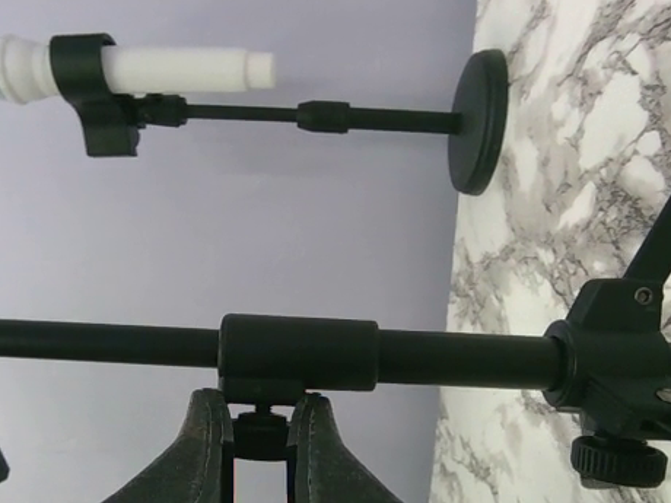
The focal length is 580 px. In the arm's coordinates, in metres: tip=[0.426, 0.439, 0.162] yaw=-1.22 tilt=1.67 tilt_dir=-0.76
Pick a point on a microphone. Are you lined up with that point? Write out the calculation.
Microphone: pixel (8, 67)
Going straight down, the gripper lands at: (592, 440)
Offset right in the image ≈ 0.252 m, after correcting for the viewing angle (in raw pixels, the point is left of the landing spot)
Offset up in the image ≈ 0.209 m
Image right, in the arm's axes = (cos(yaw), sin(yaw)) = (cos(-1.22), sin(-1.22)) = (0.344, -0.939)
Image up, in the arm's axes = (-sin(yaw), cos(yaw)) = (0.939, 0.344)
Move = offset right × image right + offset up × image up = 0.252 × (0.344, -0.939) + 0.209 × (0.939, 0.344) = (0.283, -0.165) m
Target = tip + move = (0.426, 0.439) + (0.283, -0.165) = (0.709, 0.274) m
Length of the move = √(0.283² + (-0.165)²) = 0.328 m
Lined up (within 0.02 m)? 0.328 ≥ 0.02, so no
